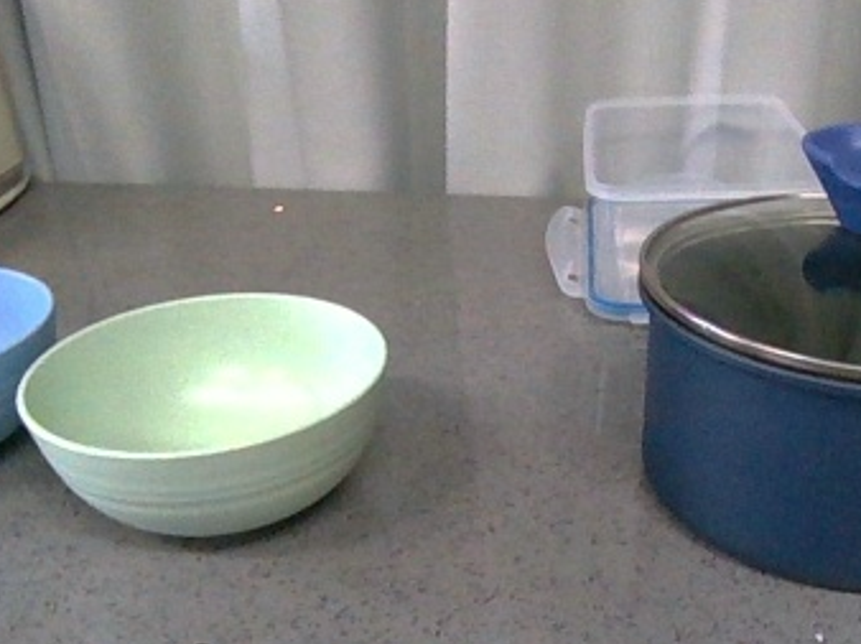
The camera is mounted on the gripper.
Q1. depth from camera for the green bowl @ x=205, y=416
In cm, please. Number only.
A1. 44

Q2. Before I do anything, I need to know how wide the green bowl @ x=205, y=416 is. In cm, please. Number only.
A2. 12

